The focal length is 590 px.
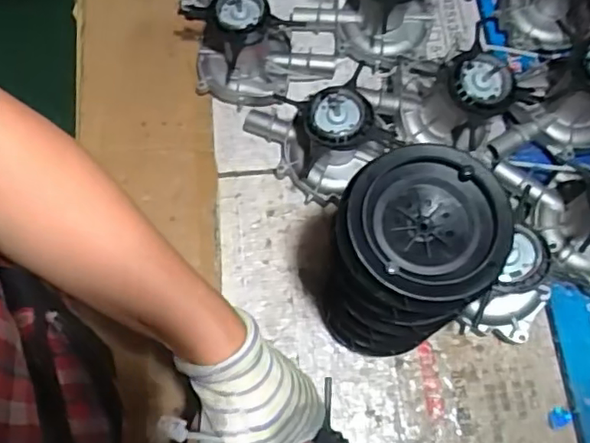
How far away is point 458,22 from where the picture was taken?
0.72m

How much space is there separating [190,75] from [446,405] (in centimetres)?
45.1

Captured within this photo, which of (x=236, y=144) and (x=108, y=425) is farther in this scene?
(x=236, y=144)

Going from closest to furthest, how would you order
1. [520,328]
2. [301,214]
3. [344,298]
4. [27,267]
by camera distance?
[27,267] → [344,298] → [520,328] → [301,214]

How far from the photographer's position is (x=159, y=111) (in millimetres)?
668

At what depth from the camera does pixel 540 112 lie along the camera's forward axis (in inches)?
25.58

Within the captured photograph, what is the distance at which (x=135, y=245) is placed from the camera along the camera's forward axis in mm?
336

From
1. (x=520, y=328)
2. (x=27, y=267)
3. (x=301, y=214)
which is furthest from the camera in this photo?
(x=301, y=214)

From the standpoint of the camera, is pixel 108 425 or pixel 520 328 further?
pixel 520 328

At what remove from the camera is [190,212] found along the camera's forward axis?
0.63 metres

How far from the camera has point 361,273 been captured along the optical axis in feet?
1.22

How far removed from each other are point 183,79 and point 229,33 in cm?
11.0

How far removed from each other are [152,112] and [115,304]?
375 millimetres

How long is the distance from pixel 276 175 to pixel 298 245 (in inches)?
3.26

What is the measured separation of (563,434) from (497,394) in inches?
2.59

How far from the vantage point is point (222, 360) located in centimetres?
34.9

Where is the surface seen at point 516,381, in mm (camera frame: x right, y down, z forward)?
(208, 152, 579)

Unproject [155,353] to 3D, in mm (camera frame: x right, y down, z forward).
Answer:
(-138, 130, 570)

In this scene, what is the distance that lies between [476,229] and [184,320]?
0.625 ft

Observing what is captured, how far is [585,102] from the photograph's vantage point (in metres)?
0.63

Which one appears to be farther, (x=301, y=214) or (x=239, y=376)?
(x=301, y=214)

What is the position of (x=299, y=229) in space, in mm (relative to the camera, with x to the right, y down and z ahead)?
(4, 8, 627)

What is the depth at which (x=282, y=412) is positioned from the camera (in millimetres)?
367
